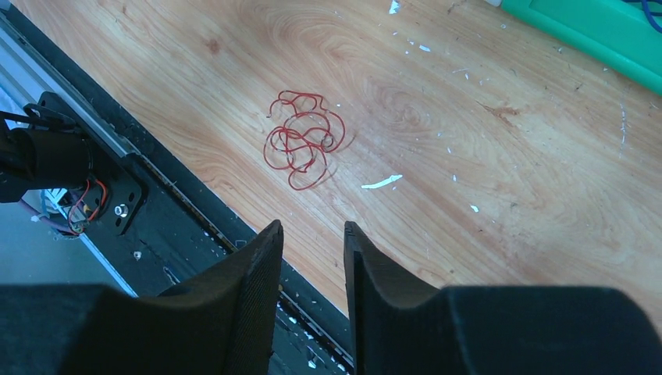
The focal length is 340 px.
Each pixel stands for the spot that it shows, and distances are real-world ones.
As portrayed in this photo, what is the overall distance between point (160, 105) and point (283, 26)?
0.519ft

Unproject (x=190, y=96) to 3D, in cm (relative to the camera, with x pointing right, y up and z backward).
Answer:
(-13.7, 8.9, -33.6)

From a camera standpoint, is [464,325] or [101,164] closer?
[464,325]

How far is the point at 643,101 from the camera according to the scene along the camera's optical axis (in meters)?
0.208

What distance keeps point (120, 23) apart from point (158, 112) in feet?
0.375

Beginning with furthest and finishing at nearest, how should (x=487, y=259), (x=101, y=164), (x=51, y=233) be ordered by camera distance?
(x=51, y=233) > (x=101, y=164) > (x=487, y=259)

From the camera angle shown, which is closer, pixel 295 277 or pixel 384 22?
pixel 384 22

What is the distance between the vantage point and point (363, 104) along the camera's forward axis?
0.273 metres

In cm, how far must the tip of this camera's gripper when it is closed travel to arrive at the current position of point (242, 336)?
8.1

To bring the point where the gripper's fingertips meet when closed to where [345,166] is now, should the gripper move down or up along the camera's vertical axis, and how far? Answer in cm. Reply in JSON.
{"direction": "up", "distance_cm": 3.6}

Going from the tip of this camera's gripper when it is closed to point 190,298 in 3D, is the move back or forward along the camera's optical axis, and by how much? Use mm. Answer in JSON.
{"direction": "back", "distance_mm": 86}

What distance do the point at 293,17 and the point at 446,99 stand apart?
0.151 metres

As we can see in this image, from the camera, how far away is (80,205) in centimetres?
39.8

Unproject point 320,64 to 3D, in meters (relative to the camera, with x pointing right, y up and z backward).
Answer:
(-0.006, 0.103, -0.285)

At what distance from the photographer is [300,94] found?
28.6 centimetres

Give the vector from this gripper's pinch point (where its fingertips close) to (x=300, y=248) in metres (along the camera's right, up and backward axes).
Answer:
(-0.019, -0.037, -0.150)

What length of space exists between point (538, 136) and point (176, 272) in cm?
34.8

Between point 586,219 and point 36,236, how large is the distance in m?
0.590

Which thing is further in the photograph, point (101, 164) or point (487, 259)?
point (101, 164)

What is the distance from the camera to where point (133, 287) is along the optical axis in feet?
1.211

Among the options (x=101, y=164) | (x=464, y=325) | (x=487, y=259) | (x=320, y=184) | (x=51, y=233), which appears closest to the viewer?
(x=464, y=325)

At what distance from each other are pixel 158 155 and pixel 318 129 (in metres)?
0.194

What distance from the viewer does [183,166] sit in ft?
1.143

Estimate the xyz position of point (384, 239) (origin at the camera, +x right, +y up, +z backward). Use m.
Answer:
(0.046, -0.043, -0.271)

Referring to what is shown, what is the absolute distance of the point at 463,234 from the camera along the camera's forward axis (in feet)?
0.821

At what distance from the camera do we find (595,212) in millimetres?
220

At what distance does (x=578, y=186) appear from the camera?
22.3 cm
